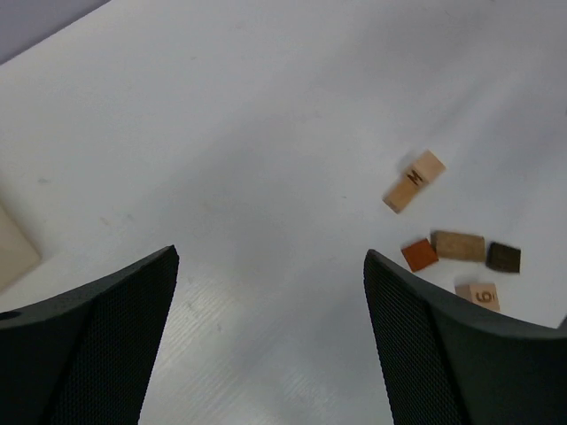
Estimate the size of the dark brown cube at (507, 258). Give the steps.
True size ≈ 3.9 cm
Edges: (487, 255), (520, 261)
Size in pixels = sqrt((520 - 487)^2 + (261 - 255)^2) = 34 px
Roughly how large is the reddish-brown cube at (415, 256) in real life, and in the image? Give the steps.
True size ≈ 3.3 cm
Edges: (406, 261), (432, 248)
Size in pixels = sqrt((432 - 406)^2 + (261 - 248)^2) = 29 px
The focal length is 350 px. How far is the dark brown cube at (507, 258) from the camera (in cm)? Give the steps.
Distance from the camera = focal length * true size / size in pixels = 350 * 3.9 / 34 = 40.1 cm
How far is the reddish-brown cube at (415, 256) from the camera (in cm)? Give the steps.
Distance from the camera = focal length * true size / size in pixels = 350 * 3.3 / 29 = 39.8 cm
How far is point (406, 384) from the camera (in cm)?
9.9
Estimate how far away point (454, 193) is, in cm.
42.6
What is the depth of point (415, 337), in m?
0.092
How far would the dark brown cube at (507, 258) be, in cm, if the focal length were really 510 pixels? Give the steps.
Distance from the camera = focal length * true size / size in pixels = 510 * 3.9 / 34 = 58.5 cm
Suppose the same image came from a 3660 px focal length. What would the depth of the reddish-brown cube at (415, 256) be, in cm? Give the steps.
Distance from the camera = focal length * true size / size in pixels = 3660 * 3.3 / 29 = 416.5 cm
